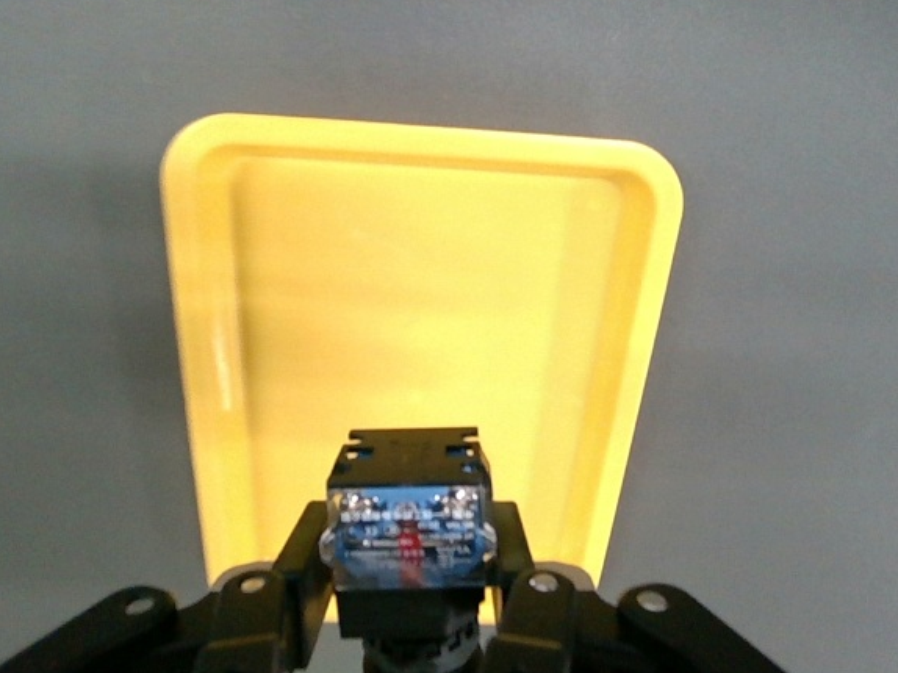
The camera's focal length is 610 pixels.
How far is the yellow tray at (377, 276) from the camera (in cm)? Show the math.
Real span ~ 26.4 cm
Opposite edges: (180, 347), (651, 343)
Span in the image = sqrt((651 - 180)**2 + (347 - 343)**2) = 471 px
Distance from the camera = focal length * real span / span in the image = 610 * 26.4 / 471 = 34.2 cm
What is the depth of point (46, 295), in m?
0.350
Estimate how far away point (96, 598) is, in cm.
44.2
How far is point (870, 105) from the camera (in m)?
0.325
